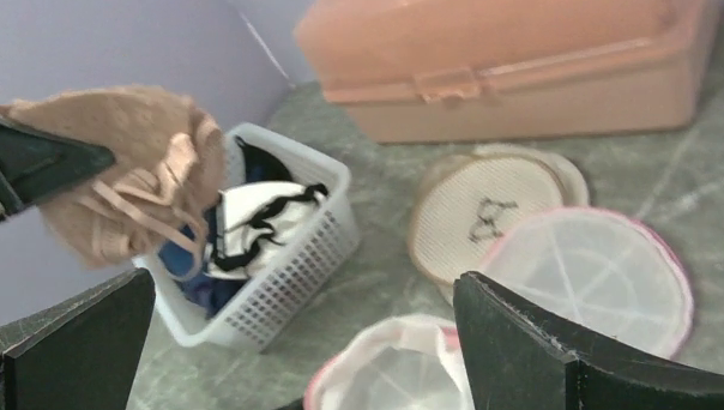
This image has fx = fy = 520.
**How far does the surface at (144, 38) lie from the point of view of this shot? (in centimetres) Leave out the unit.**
86.2

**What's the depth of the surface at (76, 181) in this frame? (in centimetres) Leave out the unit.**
37.6

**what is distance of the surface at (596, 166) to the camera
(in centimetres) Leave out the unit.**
53.8

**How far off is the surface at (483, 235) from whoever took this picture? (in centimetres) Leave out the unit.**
51.4

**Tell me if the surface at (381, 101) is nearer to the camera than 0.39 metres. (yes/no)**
no

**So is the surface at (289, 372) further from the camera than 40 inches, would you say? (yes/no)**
no

